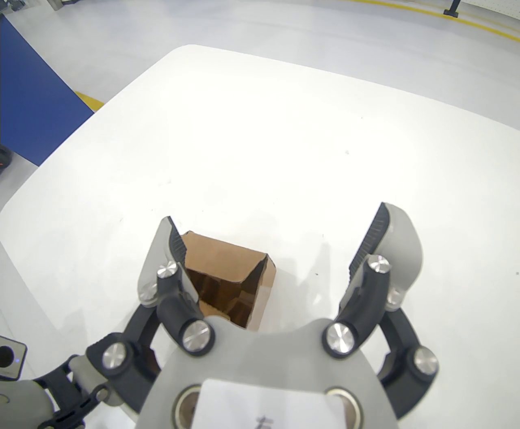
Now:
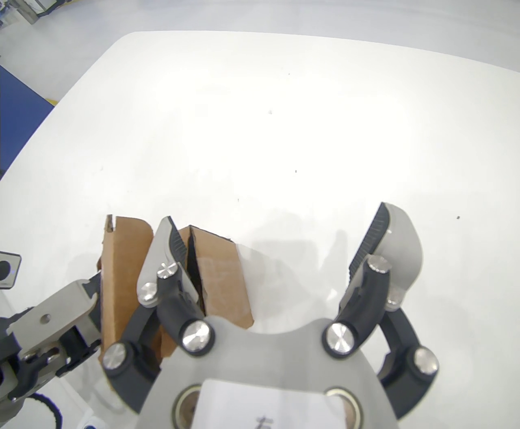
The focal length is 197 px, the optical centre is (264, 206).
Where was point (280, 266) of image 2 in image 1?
hidden
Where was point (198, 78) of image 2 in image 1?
[269, 106]
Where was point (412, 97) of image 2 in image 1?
[475, 160]
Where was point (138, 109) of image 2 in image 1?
[206, 126]
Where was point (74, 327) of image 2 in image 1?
hidden
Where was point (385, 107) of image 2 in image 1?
[454, 165]
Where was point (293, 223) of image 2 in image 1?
hidden
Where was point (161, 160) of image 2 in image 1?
[236, 182]
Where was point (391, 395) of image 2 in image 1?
on the gripper
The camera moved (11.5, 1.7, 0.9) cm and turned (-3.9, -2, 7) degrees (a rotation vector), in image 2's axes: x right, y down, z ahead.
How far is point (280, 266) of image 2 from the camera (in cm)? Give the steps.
Same point in image 1: hidden, so can't triangulate
Depth by eye ≈ 19.8 cm
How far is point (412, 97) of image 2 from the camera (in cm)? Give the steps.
Same point in image 1: (475, 160)
Lens distortion: too large to triangulate
Depth by eye ≈ 24.5 cm
